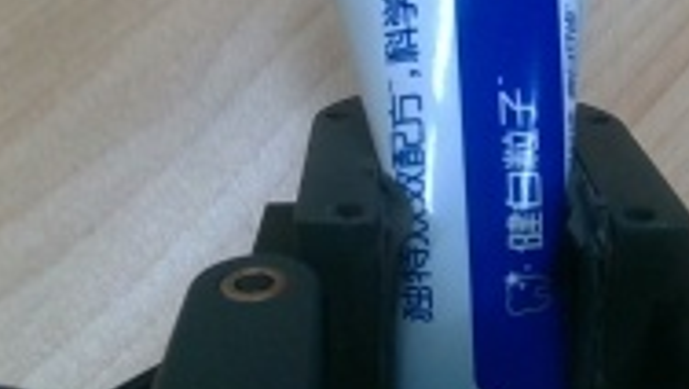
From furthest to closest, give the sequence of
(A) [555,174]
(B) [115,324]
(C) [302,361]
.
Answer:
(B) [115,324] → (A) [555,174] → (C) [302,361]

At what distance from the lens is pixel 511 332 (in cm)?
8.8

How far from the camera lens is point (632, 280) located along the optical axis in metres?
0.08

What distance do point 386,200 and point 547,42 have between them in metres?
0.03

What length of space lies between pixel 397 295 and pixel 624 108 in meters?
0.10

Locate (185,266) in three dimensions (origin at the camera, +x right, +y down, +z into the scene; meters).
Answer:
(-0.031, 0.014, 0.162)

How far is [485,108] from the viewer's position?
8.7cm

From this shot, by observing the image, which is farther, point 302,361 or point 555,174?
point 555,174

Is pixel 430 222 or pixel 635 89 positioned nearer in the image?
pixel 430 222

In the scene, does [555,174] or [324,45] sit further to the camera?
[324,45]

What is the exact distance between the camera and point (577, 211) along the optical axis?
8.7 cm

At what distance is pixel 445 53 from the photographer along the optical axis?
87 mm

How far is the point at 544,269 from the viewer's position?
0.288 ft

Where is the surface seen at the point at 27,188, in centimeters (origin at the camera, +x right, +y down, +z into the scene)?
(-6.3, -0.1, 16.5)

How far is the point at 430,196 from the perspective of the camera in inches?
3.51

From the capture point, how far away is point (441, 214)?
0.09 meters

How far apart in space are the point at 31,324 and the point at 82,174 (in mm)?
31

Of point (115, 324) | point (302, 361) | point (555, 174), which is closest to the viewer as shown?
point (302, 361)

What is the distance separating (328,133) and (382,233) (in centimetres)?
2.1

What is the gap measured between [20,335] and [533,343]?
11.0 cm

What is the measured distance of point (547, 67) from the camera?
0.284 feet

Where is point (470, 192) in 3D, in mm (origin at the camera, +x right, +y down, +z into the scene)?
(14, 0, 88)

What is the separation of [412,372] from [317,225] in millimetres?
21
